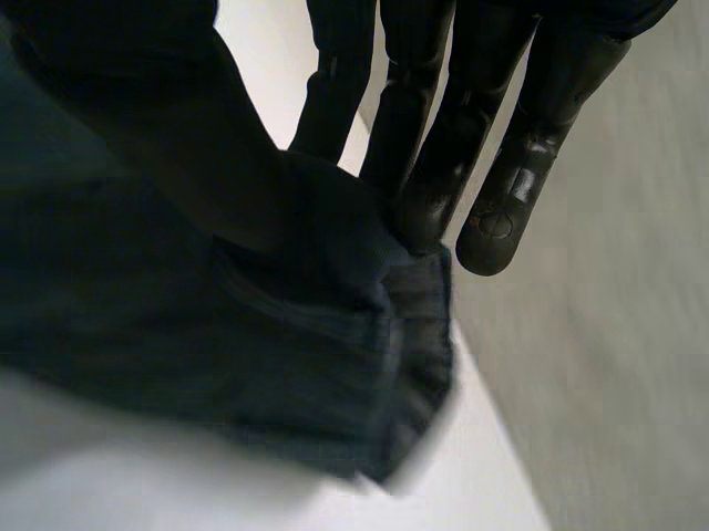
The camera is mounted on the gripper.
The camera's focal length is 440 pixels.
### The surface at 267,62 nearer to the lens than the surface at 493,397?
yes

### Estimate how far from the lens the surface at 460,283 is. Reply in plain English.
26.9 inches, roughly.

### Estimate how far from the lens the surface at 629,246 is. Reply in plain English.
It's roughly 22.3 inches from the lens.

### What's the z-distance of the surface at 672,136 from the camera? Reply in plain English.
Looks like 21.2 inches.

